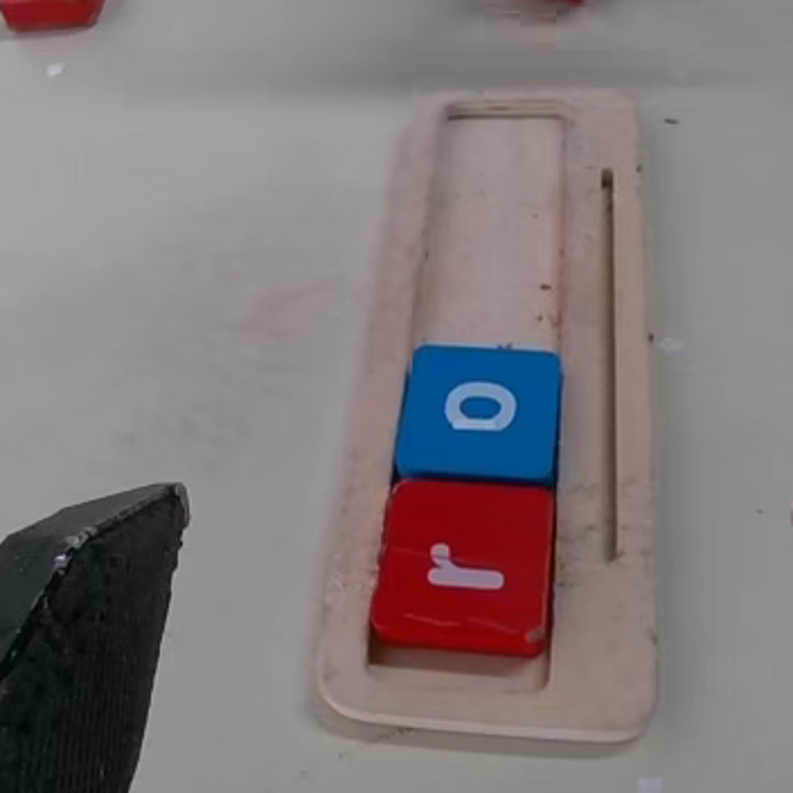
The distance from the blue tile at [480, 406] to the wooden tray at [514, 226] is 5.7 cm.
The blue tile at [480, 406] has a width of 3.0 cm.
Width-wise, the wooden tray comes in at 6.0 cm.
